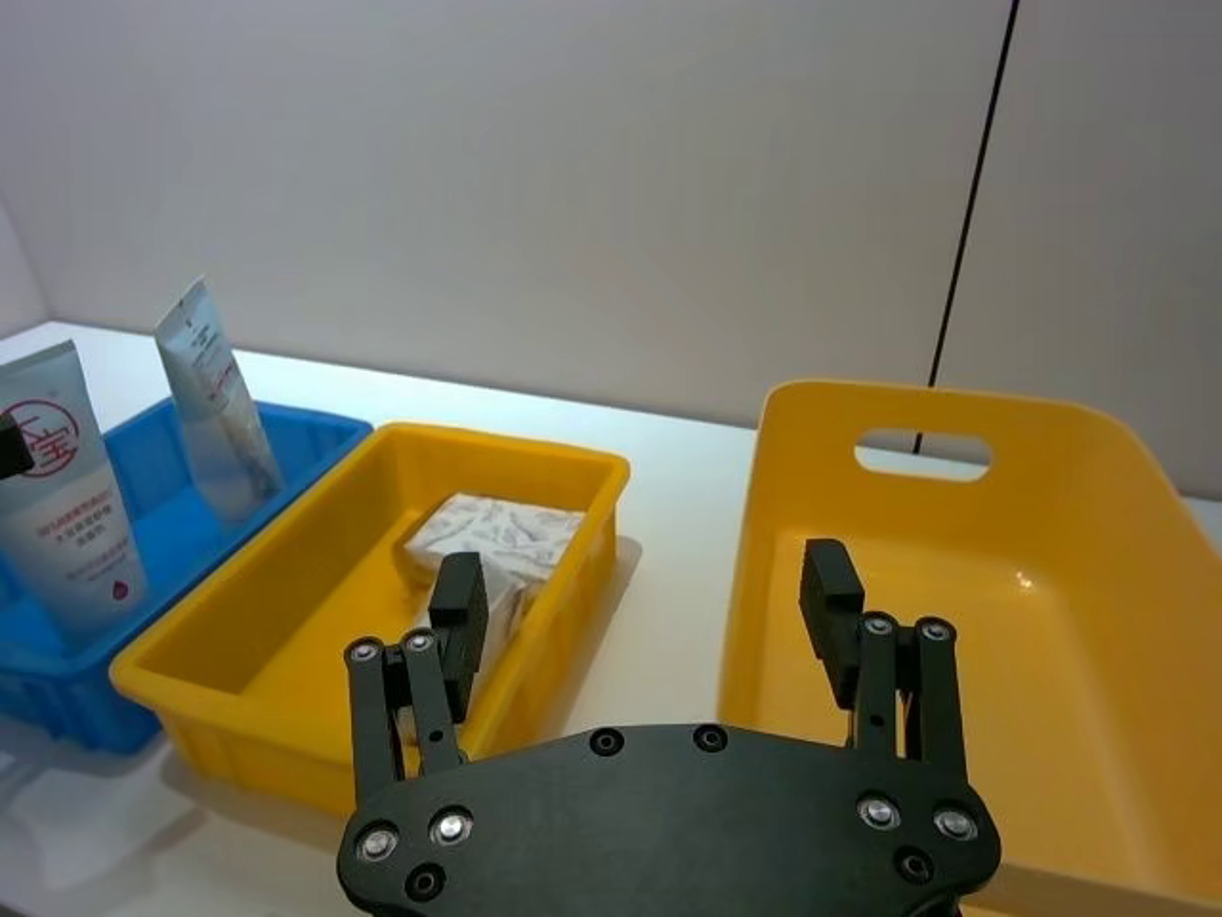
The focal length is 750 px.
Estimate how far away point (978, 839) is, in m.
0.10
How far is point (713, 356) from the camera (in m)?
0.60
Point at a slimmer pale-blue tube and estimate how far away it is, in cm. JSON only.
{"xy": [216, 402], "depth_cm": 44.2}
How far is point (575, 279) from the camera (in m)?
0.60
